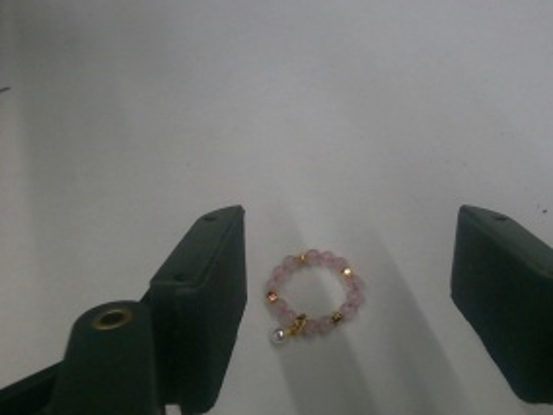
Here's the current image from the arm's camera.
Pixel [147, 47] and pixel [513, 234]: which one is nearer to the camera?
pixel [513, 234]
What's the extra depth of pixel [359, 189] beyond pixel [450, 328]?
around 0.026m
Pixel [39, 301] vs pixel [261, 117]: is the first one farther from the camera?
no
